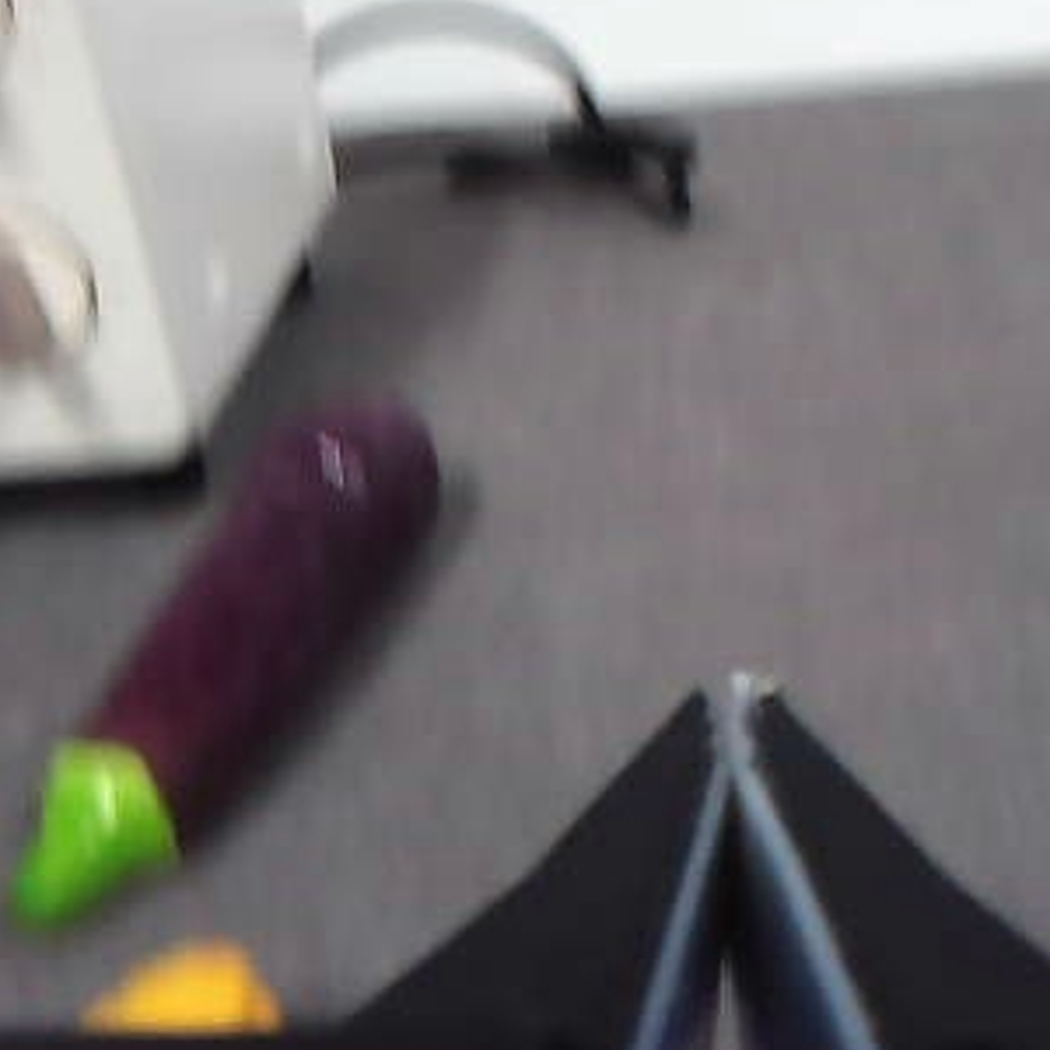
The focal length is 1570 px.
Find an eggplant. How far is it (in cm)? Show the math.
Location: (246, 638)
Edge pixels: (151, 621), (299, 721)
Span in pixels = √((299 - 151)² + (721 - 621)²) = 179 px
Physical span ≈ 3.8 cm
Distance = focal length × physical span / span in pixels = 1570 × 3.8 / 179 = 33.3 cm
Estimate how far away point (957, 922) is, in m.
0.091
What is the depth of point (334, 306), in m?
0.565
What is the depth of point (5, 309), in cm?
38.4
